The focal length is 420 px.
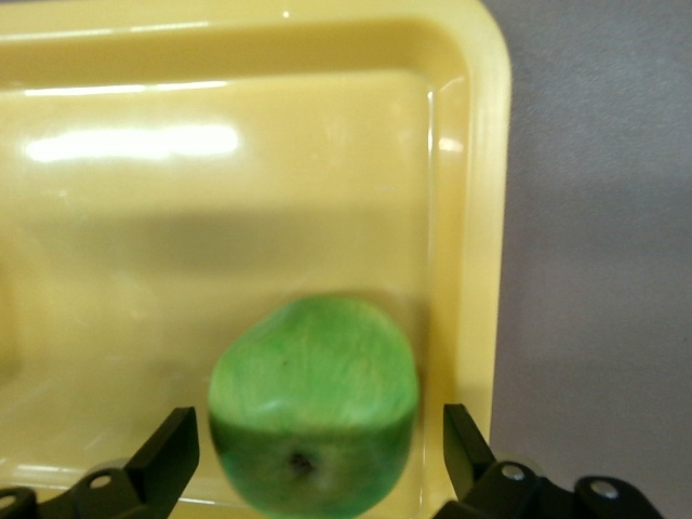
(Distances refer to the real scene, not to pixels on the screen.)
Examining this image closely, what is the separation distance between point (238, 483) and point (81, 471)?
0.151 metres

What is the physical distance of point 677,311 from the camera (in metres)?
0.173

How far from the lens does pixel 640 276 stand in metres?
0.173

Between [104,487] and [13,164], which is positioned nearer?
[104,487]

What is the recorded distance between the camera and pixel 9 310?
215mm

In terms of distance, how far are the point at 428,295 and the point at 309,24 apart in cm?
11.5

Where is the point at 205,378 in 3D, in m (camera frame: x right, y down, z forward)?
(-0.071, 0.059, 0.208)

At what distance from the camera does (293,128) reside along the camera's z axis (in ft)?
0.578

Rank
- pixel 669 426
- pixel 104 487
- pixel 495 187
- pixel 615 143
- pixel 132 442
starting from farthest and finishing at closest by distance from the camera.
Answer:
pixel 132 442 → pixel 669 426 → pixel 615 143 → pixel 495 187 → pixel 104 487

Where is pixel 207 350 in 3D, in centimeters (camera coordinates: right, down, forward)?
(-6.9, 4.4, 20.4)

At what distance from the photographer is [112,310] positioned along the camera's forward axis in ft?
0.679

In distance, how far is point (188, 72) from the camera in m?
0.174

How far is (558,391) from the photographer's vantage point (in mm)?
187

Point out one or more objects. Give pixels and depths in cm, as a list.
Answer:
- apple [314, 416]: 13.0 cm

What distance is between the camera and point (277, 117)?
176 millimetres

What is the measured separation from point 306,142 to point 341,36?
43mm

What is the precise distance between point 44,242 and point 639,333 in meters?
0.278

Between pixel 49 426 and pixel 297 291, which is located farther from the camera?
pixel 49 426
